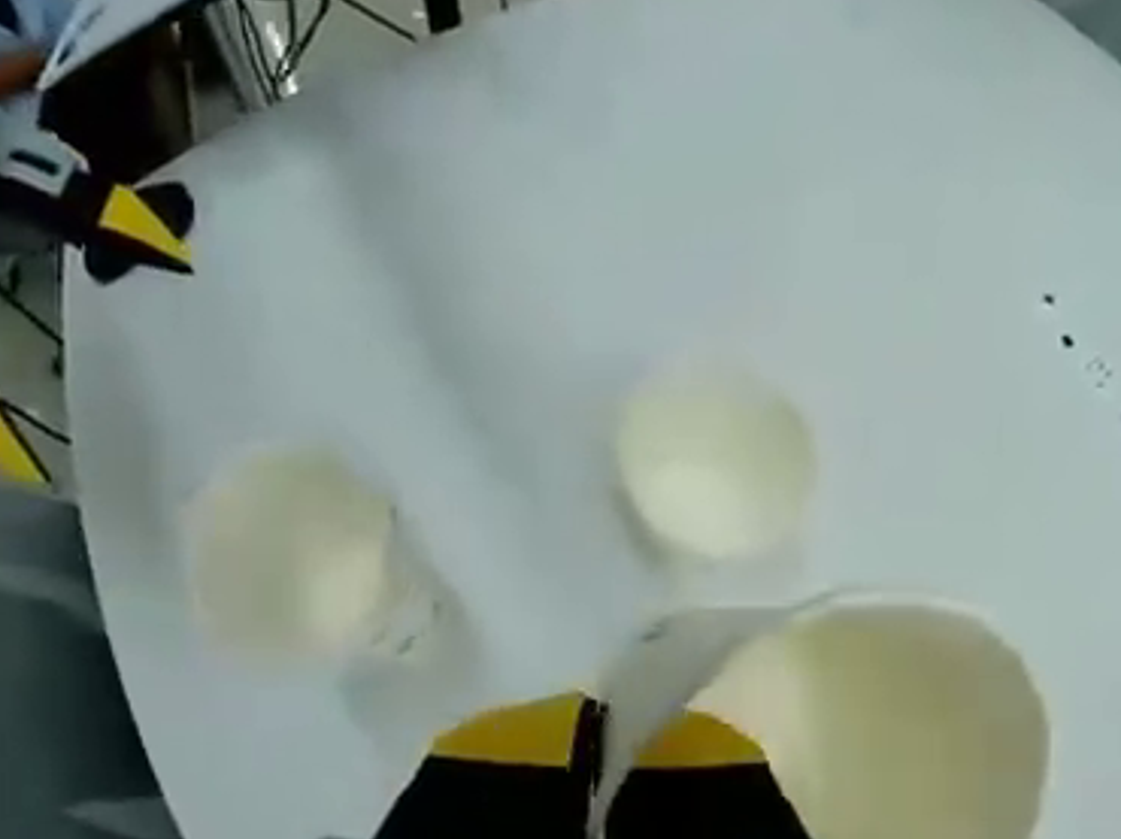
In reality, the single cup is 2.7in wide.
